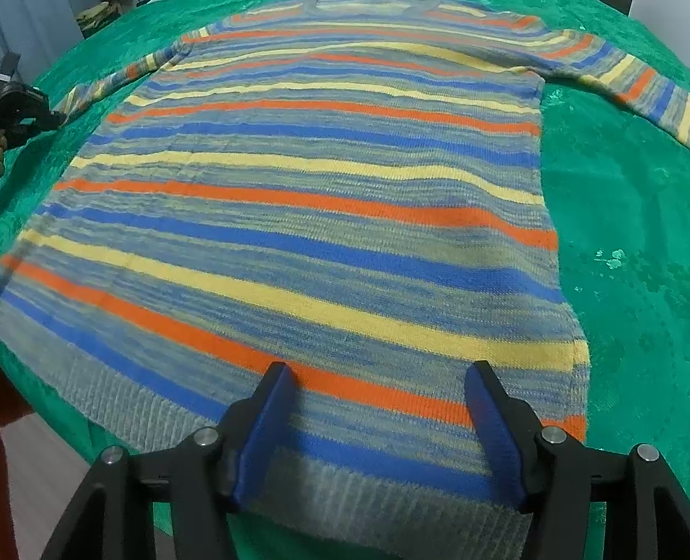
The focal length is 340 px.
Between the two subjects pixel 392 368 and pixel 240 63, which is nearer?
pixel 392 368

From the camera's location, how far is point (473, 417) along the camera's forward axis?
9.9 cm

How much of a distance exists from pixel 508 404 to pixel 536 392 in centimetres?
2.5

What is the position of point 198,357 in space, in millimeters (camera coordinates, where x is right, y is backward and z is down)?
(-58, -125, 30)

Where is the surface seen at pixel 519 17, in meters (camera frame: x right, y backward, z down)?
(0.194, -0.273, -0.309)

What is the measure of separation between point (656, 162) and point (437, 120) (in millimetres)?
154

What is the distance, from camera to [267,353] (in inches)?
4.84

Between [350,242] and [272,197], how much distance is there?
49 mm

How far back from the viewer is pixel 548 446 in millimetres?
65

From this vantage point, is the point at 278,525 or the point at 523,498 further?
the point at 278,525

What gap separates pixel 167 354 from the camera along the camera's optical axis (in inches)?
5.00

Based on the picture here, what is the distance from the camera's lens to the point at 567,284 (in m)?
0.117

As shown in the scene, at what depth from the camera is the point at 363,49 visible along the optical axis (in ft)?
0.798

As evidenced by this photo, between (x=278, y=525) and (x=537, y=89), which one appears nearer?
(x=278, y=525)

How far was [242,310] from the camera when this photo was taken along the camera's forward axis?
0.133 metres

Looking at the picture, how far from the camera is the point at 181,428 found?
0.367 ft

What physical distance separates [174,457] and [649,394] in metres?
0.160

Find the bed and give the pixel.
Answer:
[678, 286]
